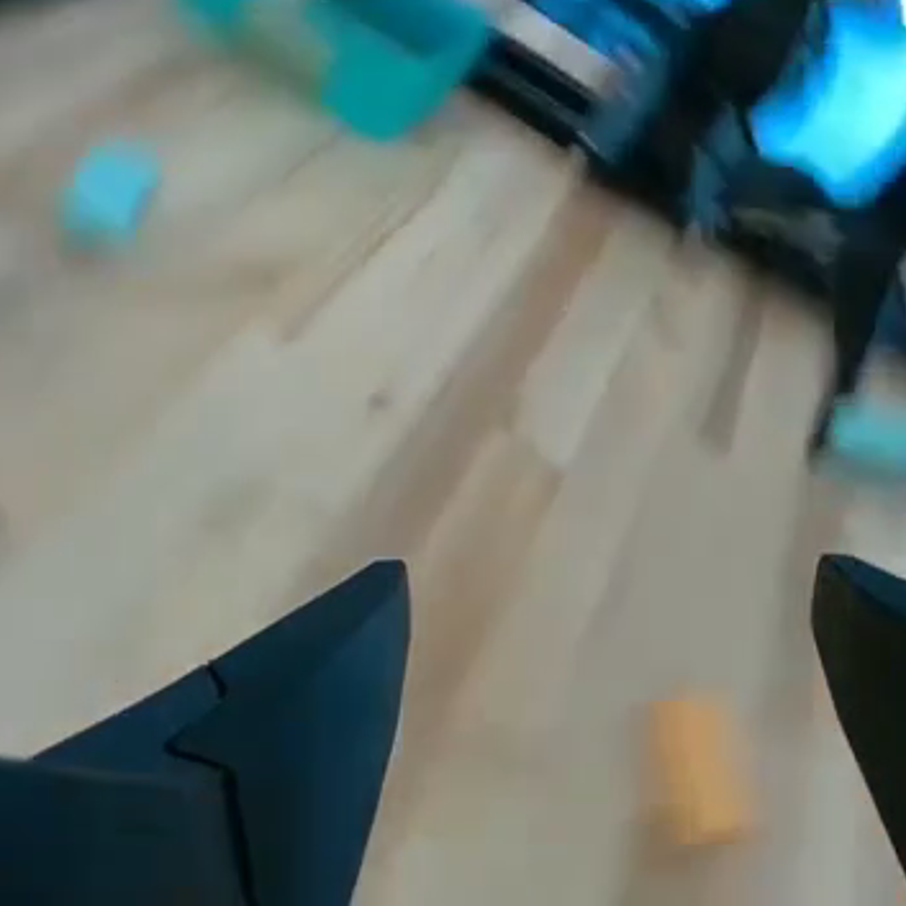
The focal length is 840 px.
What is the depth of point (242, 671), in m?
0.073
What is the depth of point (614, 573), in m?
0.421
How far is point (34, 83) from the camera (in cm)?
44.8
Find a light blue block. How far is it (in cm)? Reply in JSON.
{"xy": [119, 173], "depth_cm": 41.5}
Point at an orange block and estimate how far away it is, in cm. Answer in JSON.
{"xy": [694, 740], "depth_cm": 36.5}
